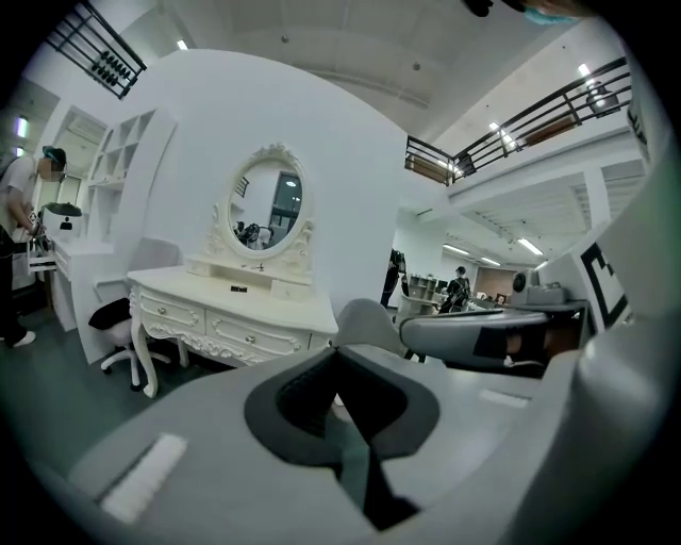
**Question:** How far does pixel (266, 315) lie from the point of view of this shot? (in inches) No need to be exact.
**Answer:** 20 inches

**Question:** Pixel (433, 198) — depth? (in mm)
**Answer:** 2801 millimeters

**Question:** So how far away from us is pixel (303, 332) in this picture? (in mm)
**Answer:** 524 millimeters

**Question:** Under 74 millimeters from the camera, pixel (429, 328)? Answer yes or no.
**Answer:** no

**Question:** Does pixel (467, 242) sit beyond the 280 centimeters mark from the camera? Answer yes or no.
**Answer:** yes

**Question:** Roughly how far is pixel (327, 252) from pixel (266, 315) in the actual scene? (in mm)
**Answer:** 531 millimeters

